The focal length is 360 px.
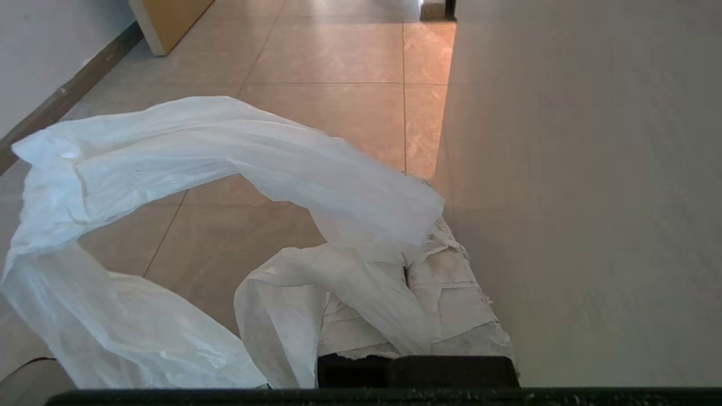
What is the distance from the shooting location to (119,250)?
0.897 m

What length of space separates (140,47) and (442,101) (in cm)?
138.0

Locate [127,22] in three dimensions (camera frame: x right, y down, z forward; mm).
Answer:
(-1058, -824, 1633)

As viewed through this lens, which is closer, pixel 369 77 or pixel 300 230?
pixel 300 230

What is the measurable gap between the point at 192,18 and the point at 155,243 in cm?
134.2

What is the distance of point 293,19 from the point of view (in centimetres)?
179.1

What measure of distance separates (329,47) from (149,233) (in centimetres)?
107.1

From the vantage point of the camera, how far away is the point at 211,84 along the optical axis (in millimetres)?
1406

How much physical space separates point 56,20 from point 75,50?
0.106m

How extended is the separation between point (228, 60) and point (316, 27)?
46.1 cm

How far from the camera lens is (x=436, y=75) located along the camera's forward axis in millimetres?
1394

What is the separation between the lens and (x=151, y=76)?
1460 mm

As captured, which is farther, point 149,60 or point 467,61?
point 149,60

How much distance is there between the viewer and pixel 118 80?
4.748 ft

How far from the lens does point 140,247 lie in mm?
903

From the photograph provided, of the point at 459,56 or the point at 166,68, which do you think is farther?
the point at 166,68

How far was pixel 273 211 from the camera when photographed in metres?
0.963

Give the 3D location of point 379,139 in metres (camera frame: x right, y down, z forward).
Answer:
(0.055, -0.204, 1.149)

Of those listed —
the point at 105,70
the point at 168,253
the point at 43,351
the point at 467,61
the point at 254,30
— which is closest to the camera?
the point at 467,61

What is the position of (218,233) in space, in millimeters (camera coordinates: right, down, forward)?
(-365, 75, 922)

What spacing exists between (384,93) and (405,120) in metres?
0.181

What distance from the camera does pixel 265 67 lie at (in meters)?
1.480

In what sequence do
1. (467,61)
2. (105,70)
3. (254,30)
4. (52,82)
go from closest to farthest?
(467,61) → (52,82) → (105,70) → (254,30)
